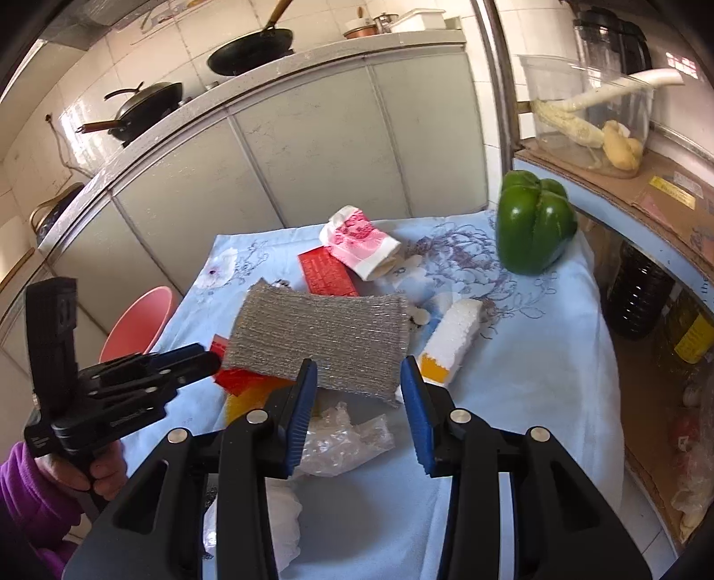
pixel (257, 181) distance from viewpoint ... 66.3 centimetres.
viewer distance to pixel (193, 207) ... 62.4 centimetres.
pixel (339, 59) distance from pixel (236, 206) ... 50.0 centimetres.
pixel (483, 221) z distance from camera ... 27.2 centimetres.
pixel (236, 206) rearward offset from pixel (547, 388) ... 52.6 centimetres.
